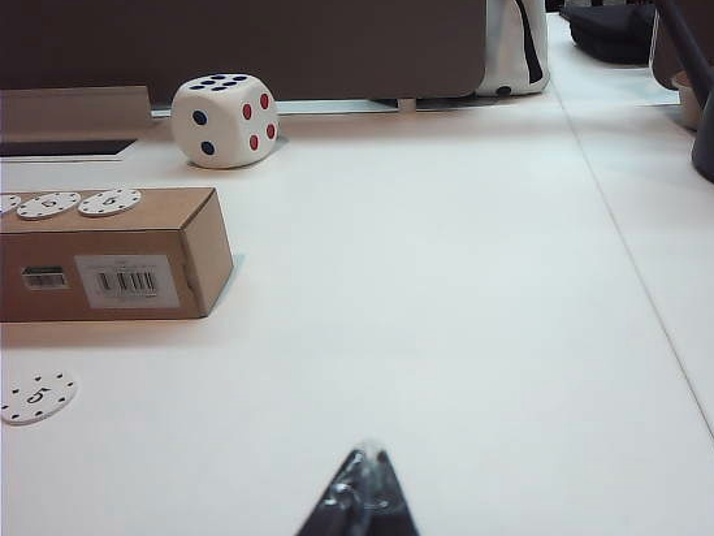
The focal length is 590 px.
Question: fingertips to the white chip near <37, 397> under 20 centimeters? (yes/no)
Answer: no

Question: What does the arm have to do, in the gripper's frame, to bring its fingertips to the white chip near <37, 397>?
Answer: 20.9 centimeters to the left, 17.3 centimeters down and 16.3 centimeters forward

